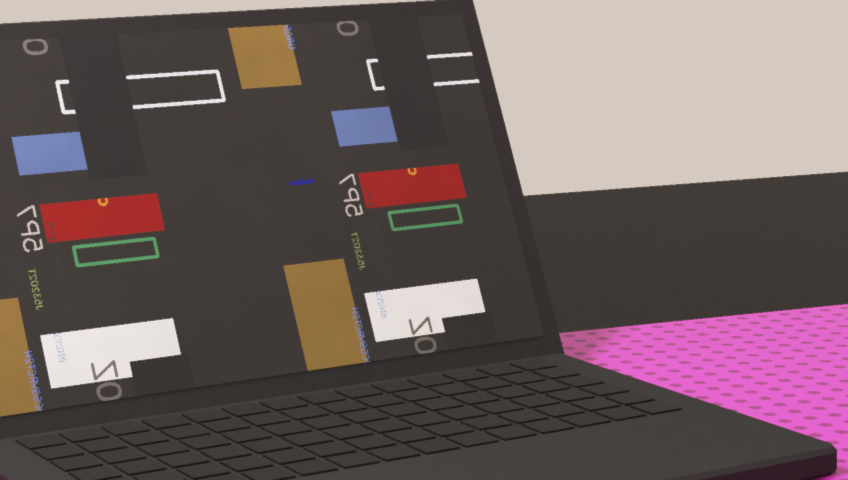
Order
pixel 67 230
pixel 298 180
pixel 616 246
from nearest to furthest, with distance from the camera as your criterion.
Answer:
1. pixel 67 230
2. pixel 298 180
3. pixel 616 246

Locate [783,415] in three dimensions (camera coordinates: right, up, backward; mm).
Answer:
(162, -79, -1001)

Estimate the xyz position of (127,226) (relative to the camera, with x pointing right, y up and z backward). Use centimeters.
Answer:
(-13.2, 0.6, -98.4)

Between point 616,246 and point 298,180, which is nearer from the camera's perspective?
point 298,180

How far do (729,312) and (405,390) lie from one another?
3.201 meters

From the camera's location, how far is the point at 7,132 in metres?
0.971

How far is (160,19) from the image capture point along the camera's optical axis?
3.361 ft

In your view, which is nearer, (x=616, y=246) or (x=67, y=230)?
(x=67, y=230)

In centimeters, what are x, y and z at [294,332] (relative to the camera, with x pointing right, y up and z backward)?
(-5.9, -4.2, -100.8)

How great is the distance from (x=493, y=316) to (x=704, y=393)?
4.19 inches

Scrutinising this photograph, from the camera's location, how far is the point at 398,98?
1.073 m

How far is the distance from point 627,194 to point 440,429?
182.04 inches

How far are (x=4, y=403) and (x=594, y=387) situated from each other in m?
0.263

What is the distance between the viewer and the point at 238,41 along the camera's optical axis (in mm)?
1040

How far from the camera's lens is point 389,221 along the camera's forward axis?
104.9 centimetres

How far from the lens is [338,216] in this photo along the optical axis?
1.037 m

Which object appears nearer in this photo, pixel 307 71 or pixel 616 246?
pixel 307 71

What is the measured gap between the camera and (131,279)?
3.207 feet

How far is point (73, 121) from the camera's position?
0.987m

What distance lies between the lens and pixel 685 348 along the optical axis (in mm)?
1133

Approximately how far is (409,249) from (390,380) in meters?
0.067

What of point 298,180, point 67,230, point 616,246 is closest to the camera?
point 67,230

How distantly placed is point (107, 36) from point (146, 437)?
0.196 meters
